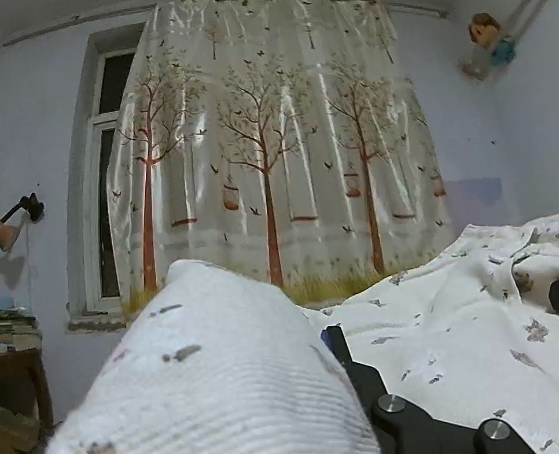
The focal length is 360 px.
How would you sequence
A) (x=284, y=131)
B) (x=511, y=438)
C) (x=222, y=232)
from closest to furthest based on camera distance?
(x=511, y=438) → (x=222, y=232) → (x=284, y=131)

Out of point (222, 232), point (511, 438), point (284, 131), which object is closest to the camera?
point (511, 438)

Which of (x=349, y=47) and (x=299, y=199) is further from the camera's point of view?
(x=349, y=47)

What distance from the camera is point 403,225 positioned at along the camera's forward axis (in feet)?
4.904

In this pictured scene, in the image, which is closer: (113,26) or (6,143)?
(6,143)

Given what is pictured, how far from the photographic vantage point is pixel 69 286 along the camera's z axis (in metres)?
1.349

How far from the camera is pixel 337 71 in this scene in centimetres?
153.3

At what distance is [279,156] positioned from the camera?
59.42 inches

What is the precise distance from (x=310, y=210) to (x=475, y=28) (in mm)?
1419

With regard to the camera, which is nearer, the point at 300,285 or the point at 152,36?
the point at 300,285

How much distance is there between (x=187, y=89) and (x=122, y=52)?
2.639 ft

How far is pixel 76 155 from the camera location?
1.525 metres

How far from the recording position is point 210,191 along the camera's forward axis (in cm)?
135.6

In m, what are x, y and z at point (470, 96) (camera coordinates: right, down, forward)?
(1.095, -0.759, 1.732)

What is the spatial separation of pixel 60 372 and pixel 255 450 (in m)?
1.631

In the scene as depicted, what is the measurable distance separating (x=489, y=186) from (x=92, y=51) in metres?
2.312

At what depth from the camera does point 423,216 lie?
59.72 inches

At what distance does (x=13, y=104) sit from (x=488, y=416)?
7.269 ft

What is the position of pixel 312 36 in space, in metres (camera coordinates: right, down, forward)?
(0.159, -0.927, 1.547)

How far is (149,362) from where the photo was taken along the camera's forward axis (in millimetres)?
74

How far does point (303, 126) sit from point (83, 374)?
1432 mm

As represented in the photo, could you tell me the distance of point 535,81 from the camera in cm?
134.4

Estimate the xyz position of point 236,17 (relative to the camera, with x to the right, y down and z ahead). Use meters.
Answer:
(-0.223, -1.124, 1.651)
